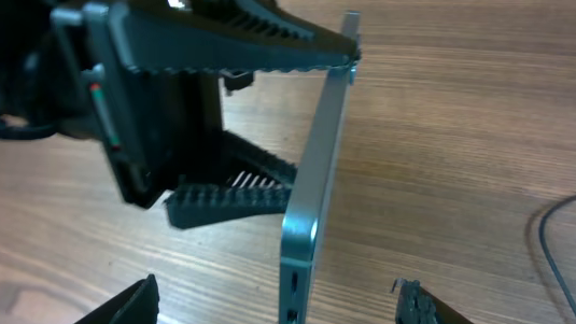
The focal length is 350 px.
depth reading for the surface at (211,69): 12.4 centimetres
depth order the surface at (115,227) vs the surface at (333,241) - farther: the surface at (115,227)
range to the surface at (82,74): 13.5 centimetres
range delta the surface at (548,273) minus the surface at (411,289): 24.8 centimetres
